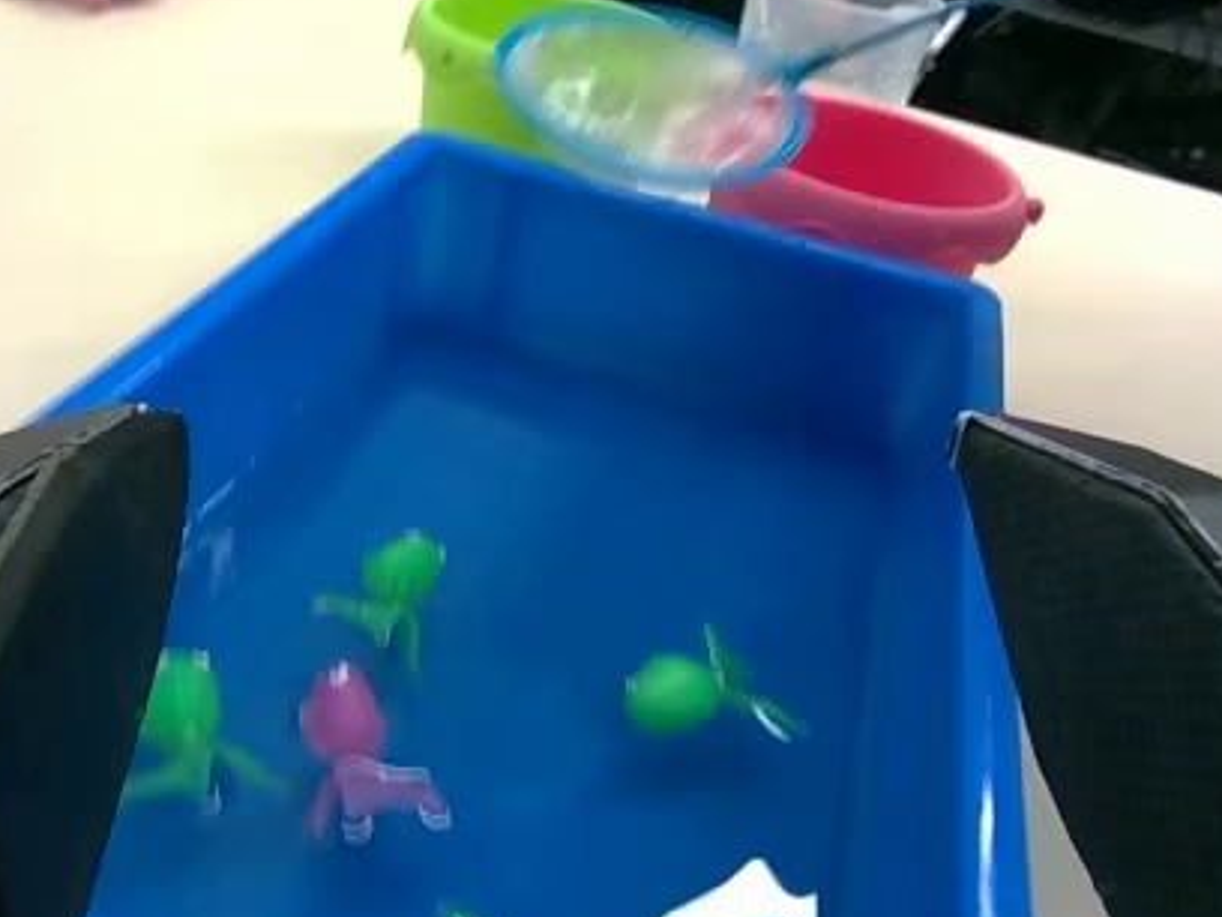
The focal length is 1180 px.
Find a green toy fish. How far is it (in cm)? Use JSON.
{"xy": [399, 570], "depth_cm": 27.1}
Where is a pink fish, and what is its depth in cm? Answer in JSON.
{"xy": [345, 729], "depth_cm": 22.9}
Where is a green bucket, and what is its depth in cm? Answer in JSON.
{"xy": [453, 85], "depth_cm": 39.7}
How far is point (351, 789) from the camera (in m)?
0.225
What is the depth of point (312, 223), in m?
0.308
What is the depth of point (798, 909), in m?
0.221
